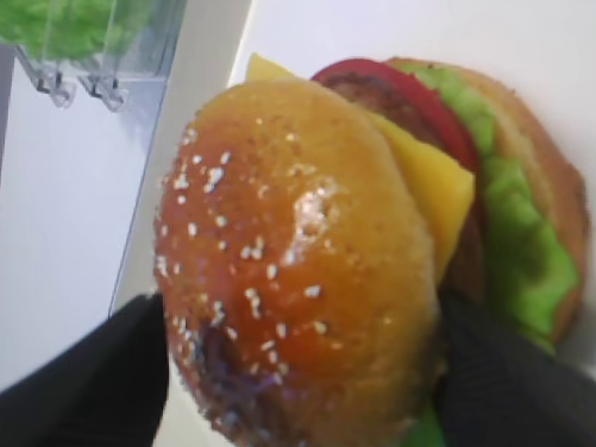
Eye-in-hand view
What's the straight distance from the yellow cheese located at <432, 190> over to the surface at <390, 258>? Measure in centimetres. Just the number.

2.1

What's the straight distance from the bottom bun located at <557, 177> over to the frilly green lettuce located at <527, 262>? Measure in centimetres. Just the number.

2.2

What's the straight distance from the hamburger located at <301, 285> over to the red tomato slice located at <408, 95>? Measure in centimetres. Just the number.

5.9

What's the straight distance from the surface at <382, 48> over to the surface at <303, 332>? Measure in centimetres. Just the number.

13.0

